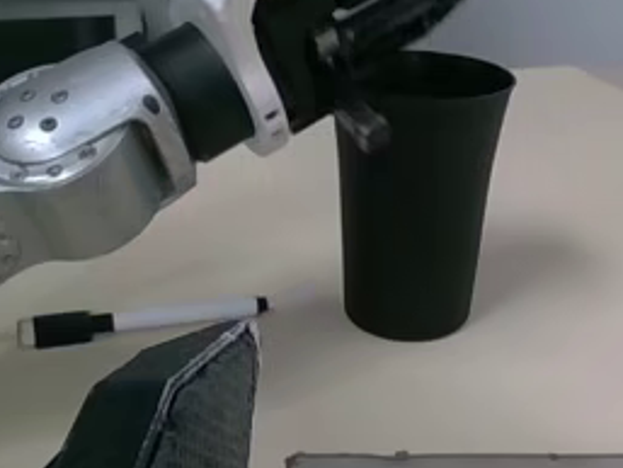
Prompt: How far is the dark marker near 139,323 to point 415,355?
A: 5 inches
B: 35 inches
C: 18 inches
D: 9 inches
Response: A

Prompt: Point 444,347 and point 139,442: which one is nearer to the camera?
A: point 139,442
B: point 444,347
Response: A

Prompt: Depth to the dark marker near 139,323, please.
A: 33 inches
B: 63 inches
C: 119 inches
D: 17 inches
Response: D

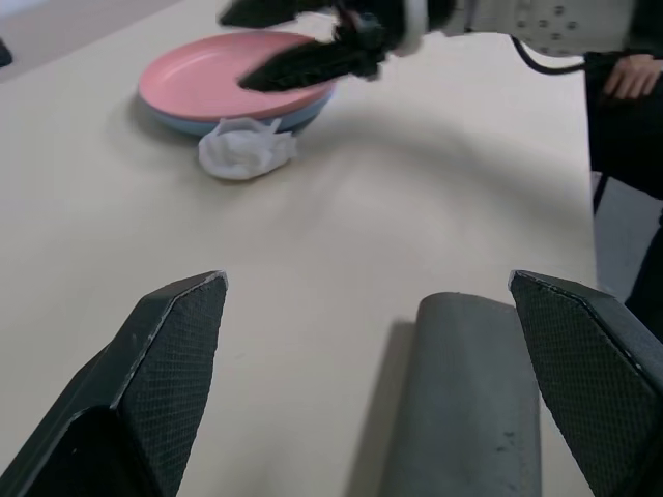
Prompt: How far is point 563,300 to the light blue plate near 197,126?
A: 13 inches
B: 9 inches
Response: A

Prompt: Point 517,20 and the light blue plate near 197,126: which one is nearer to the camera?
A: point 517,20
B: the light blue plate near 197,126
Response: A

Prompt: Depth to point 483,450, please.
A: 12 inches
B: 6 inches
Response: B

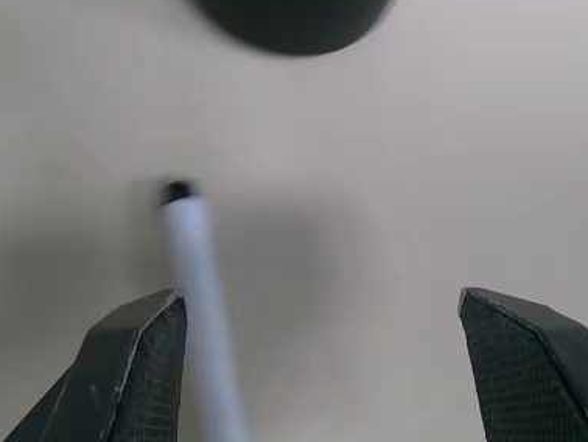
Prompt: How far is point 304,220 to point 11,439?
A: 4 inches
B: 6 inches
Response: A

Prompt: The marker near 204,350 and point 83,380: which one is nearer to the camera?
A: point 83,380
B: the marker near 204,350
Response: A

Prompt: Depth to point 493,378, please. Answer in inches.
Response: 4 inches

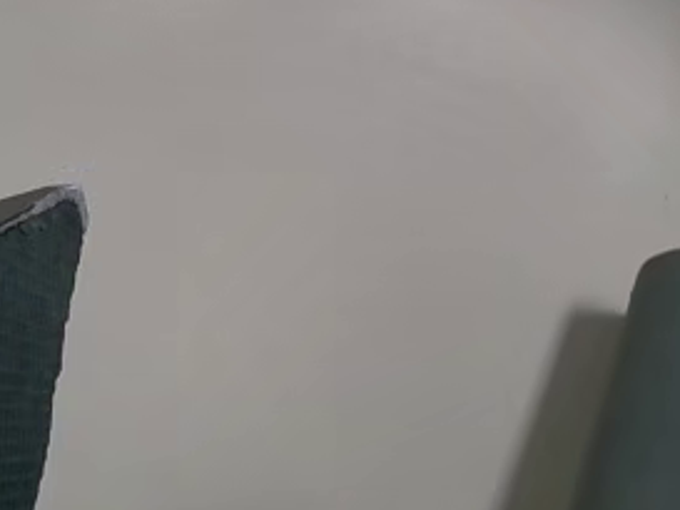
Prompt: How far is point 559,344 to point 63,83?
A: 6 inches
B: 10 inches
C: 4 inches
D: 15 inches
Response: A

Prompt: Point 514,297 and point 63,83: which one is nearer to the camera?
A: point 63,83
B: point 514,297
Response: B

Prompt: Depth to point 636,498, please.
A: 18 inches
B: 7 inches
C: 4 inches
D: 11 inches
Response: B

